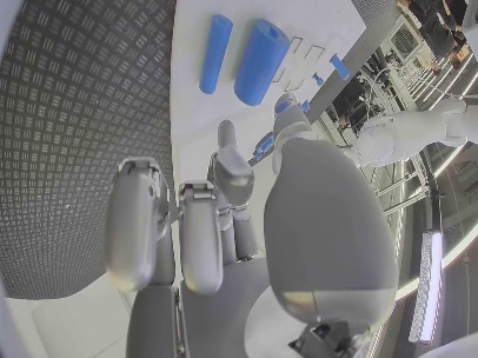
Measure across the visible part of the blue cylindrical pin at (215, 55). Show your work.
True size ≈ 4.9 cm
Edge pixels: (209, 94), (223, 16)
Size in the image = √((223 - 209)² + (94 - 16)²) = 79 px
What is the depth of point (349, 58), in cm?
36.1
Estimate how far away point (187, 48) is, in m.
0.09
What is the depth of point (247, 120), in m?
0.25
